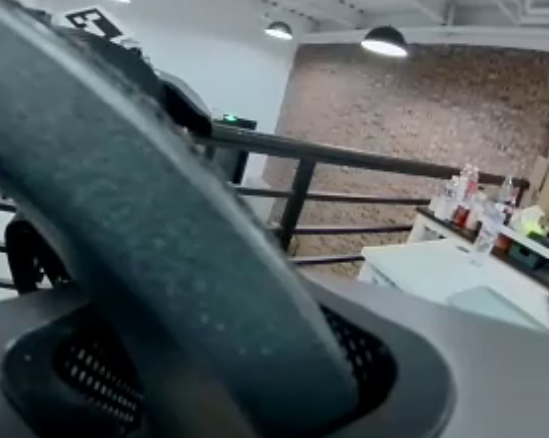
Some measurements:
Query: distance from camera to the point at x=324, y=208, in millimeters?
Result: Approx. 5320 millimeters
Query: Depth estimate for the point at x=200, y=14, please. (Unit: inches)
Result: Approx. 176.7 inches
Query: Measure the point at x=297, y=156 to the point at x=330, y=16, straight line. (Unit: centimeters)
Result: Approx. 451.2 centimeters
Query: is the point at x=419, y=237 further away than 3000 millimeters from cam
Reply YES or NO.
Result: NO
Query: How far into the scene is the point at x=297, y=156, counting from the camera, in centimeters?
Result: Approx. 116.9 centimeters
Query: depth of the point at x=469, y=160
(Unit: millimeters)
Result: Approx. 3231 millimeters
